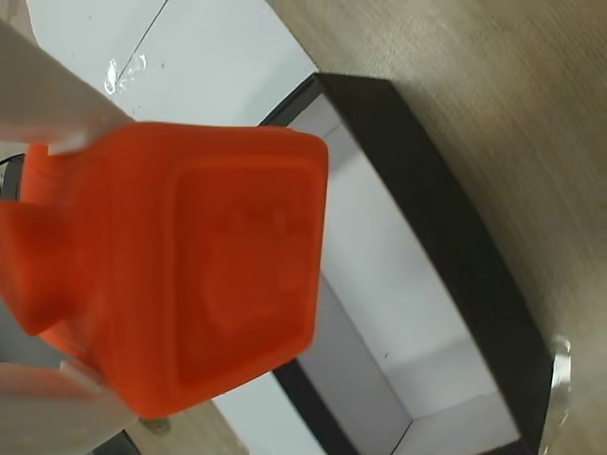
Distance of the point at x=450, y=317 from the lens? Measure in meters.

0.277 meters.

